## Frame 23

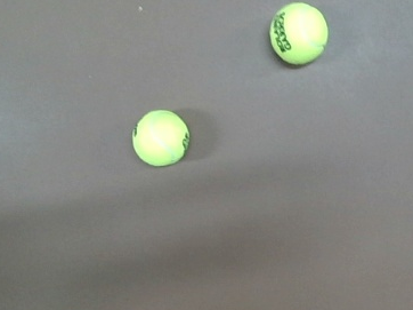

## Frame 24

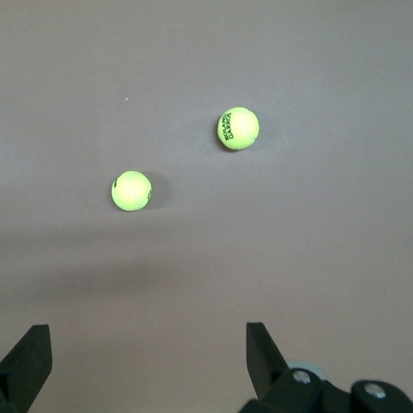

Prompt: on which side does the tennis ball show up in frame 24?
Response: Left.

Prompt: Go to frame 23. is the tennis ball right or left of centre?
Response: Right.

